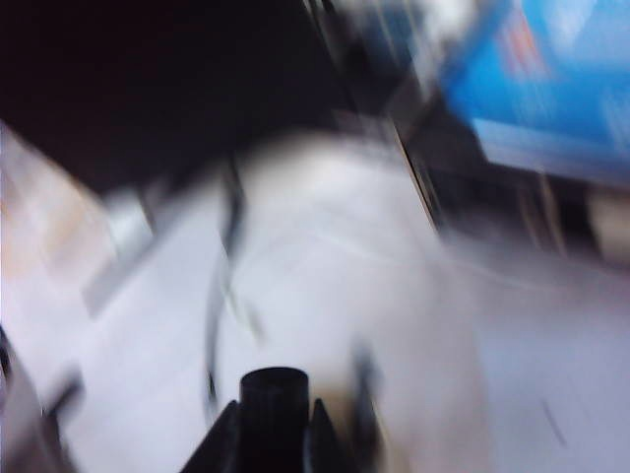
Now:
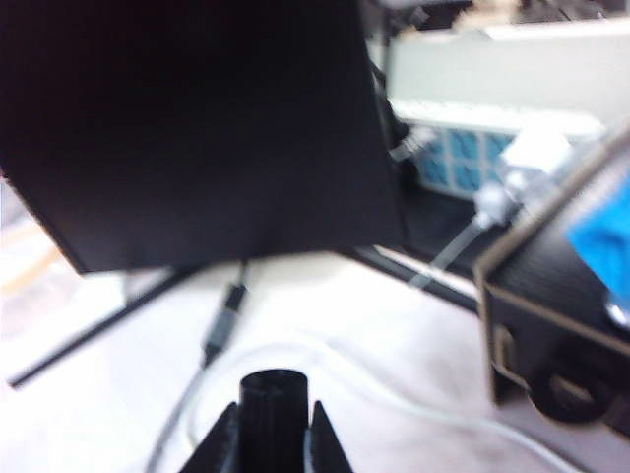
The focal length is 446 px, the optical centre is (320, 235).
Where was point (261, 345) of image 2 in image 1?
[269, 241]
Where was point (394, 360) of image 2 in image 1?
[369, 228]
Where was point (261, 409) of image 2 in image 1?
on the gripper
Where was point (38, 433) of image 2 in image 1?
[122, 338]
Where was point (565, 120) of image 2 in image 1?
out of view
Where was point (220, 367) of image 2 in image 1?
[242, 263]
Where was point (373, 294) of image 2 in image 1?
[348, 183]
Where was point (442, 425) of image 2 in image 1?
[406, 264]
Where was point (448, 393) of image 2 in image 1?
[409, 242]
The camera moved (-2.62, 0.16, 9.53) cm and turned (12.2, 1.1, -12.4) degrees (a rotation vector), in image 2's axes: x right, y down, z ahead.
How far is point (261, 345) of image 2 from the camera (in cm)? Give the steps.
In image 1: (269, 241)
Lens distortion: small
With the camera's turn undone = (269, 241) rotated by (-12.2, -1.1, 12.4) degrees = (249, 325)
Parallax in y = 325 - 345 = -20 px
Pixels from centre = 325 - 235 = 90 px
Depth = (focal length * move down - pixels from centre * move ahead) / parallax = (446 * 0.16 - 90 * 9.53) / (-20) = (71.36 - 857.7) / (-20) = -786.34 / (-20) = 39.3 cm
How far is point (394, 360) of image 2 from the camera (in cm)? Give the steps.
In image 1: (369, 228)
Lens distortion: small
With the camera's turn undone = (369, 228) rotated by (-12.2, -1.1, 12.4) degrees = (351, 333)
Parallax in x = 351 - 394 = -43 px
Pixels from centre = 351 - 320 = 31 px
Depth = (focal length * move right - pixels from centre * move ahead) / parallax = (446 * (-2.62) - 31 * 9.53) / (-43) = (-1168.52 - 295.43) / (-43) = -1463.95 / (-43) = 34.0 cm
